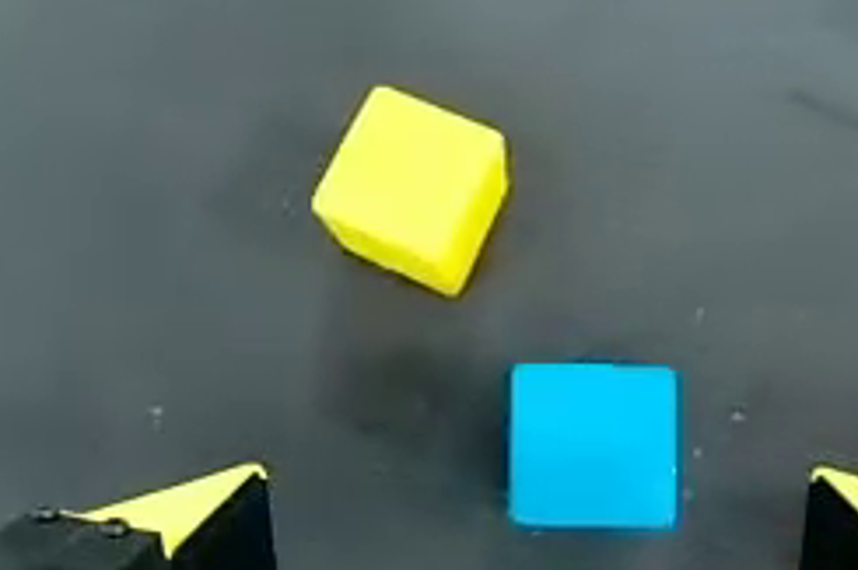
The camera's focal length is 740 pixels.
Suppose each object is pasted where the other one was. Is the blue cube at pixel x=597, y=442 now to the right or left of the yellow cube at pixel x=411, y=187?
left
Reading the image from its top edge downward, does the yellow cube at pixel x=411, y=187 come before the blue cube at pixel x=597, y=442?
yes
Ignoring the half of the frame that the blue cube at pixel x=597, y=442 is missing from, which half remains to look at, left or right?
right
